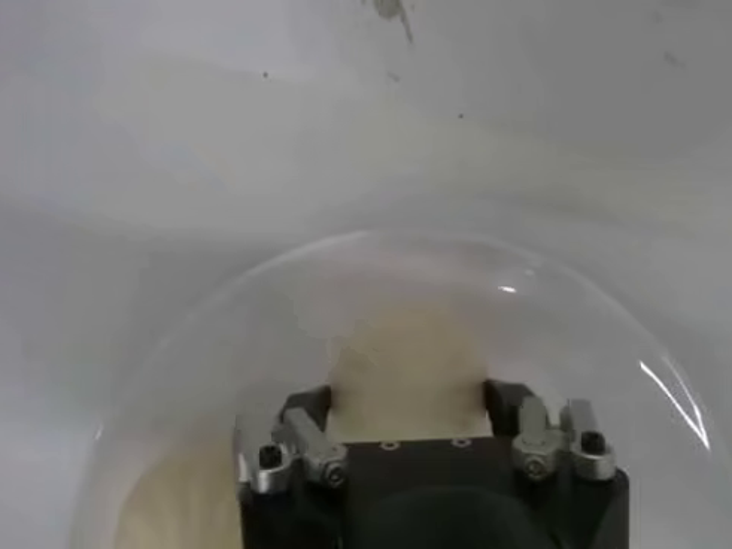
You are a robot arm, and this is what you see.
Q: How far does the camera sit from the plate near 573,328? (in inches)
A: 10.1 in
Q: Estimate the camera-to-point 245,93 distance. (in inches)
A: 10.6 in
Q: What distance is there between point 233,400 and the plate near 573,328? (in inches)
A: 7.1 in
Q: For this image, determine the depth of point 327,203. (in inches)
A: 10.4 in
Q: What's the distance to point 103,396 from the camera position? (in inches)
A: 9.6 in
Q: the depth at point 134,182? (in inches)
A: 10.2 in
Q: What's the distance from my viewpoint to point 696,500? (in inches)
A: 9.9 in
